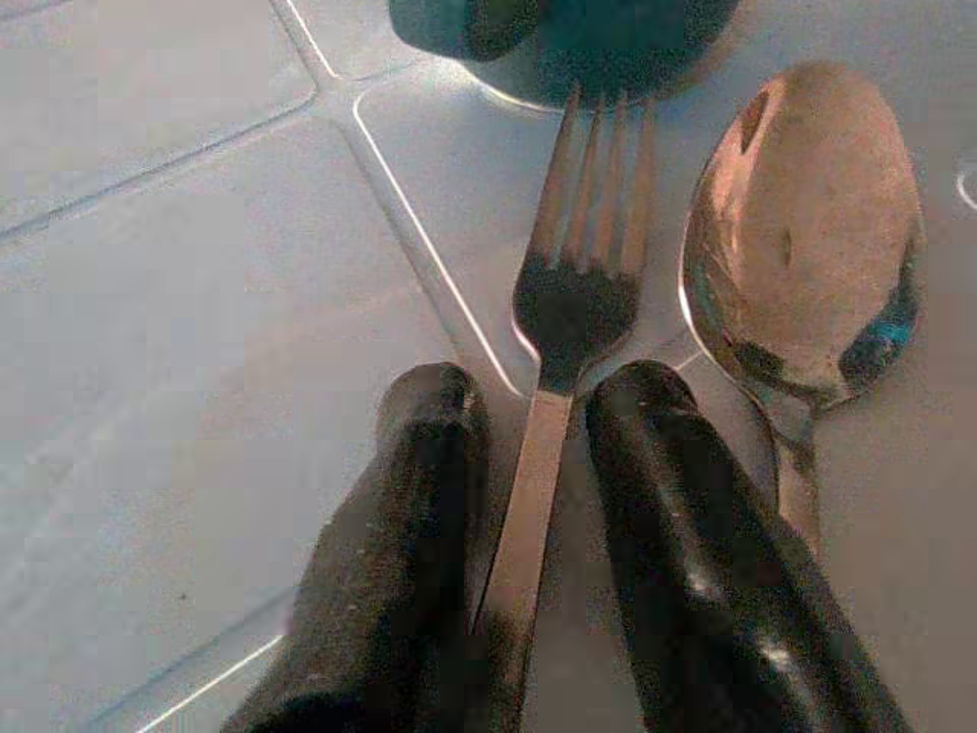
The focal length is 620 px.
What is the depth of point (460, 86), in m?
0.149
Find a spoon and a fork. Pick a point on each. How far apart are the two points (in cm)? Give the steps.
Spoon: at (802, 229), depth ≈ 10.3 cm
Fork: at (573, 292), depth ≈ 11.6 cm
Offset in the image plane ≈ 3.8 cm
Depth offset = 11.6 − 10.3 = 1.3 cm
Total distance = √(offset in the image plane² + depth offset²) = √(3.8² + 1.3²) = 4.0 cm
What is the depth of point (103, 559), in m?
0.094
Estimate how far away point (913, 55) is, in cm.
14.8
